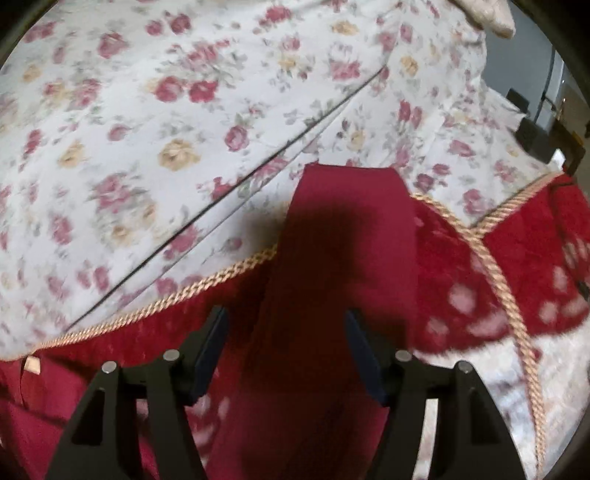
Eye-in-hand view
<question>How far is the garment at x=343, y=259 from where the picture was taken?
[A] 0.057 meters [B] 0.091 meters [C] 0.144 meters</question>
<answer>C</answer>
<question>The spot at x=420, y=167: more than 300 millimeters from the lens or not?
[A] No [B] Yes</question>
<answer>A</answer>
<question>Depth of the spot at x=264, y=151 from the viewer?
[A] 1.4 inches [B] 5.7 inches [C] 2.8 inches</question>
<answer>B</answer>
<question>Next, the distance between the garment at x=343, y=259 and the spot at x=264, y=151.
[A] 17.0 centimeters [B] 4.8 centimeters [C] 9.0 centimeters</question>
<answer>C</answer>
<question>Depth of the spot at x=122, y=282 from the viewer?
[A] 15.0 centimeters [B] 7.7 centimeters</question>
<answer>A</answer>
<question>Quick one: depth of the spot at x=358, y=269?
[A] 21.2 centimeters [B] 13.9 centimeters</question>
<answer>B</answer>
